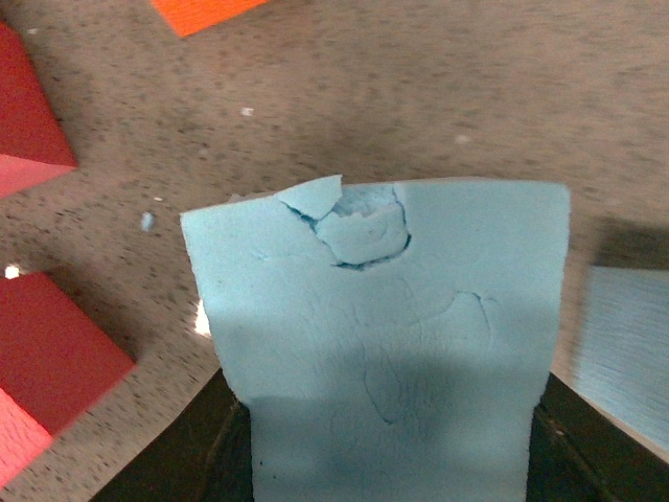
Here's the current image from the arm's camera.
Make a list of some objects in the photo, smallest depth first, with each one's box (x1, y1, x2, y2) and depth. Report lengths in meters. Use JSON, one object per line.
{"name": "red block", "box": [0, 273, 134, 487], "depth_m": 0.135}
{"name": "red block", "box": [0, 22, 76, 198], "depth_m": 0.139}

